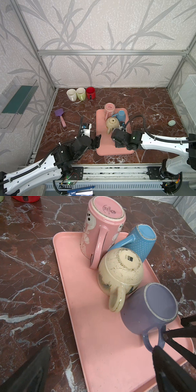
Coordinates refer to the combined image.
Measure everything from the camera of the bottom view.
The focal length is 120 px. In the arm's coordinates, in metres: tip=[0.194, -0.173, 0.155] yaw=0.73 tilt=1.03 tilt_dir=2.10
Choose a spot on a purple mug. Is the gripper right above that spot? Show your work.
Purple mug: at (149, 309)
Spot straight below the gripper: (75, 358)
Gap right in the picture ≈ 0.110 m
Gap up in the picture ≈ 0.068 m
Picture right, in the arm's axes = (cos(yaw), sin(yaw)) = (cos(0.73), sin(0.73)) = (0.745, 0.667)
Picture up, in the arm's axes = (-sin(yaw), cos(yaw)) = (-0.667, 0.745)
Move = gap right · picture right + gap up · picture up = 0.110 · (0.745, 0.667) + 0.068 · (-0.667, 0.745) = (0.037, 0.124) m
Target = tip + move = (0.194, -0.173) + (0.037, 0.124) = (0.231, -0.049) m
Distance to move = √(0.037² + 0.124²) = 0.129 m
Lined up (within 0.02 m)? 0.129 ≥ 0.02, so no
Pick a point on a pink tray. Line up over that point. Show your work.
Pink tray: at (98, 345)
Spot straight below the gripper: (75, 358)
Gap right in the picture ≈ 0.042 m
Gap up in the picture ≈ 0.021 m
Picture right, in the arm's axes = (cos(yaw), sin(yaw)) = (cos(0.73), sin(0.73)) = (0.745, 0.667)
Picture up, in the arm's axes = (-sin(yaw), cos(yaw)) = (-0.667, 0.745)
Move = gap right · picture right + gap up · picture up = 0.042 · (0.745, 0.667) + 0.021 · (-0.667, 0.745) = (0.017, 0.044) m
Target = tip + move = (0.194, -0.173) + (0.017, 0.044) = (0.211, -0.129) m
Distance to move = √(0.017² + 0.044²) = 0.047 m
Lined up before the move (within 0.02 m)? 0.047 ≥ 0.02, so no
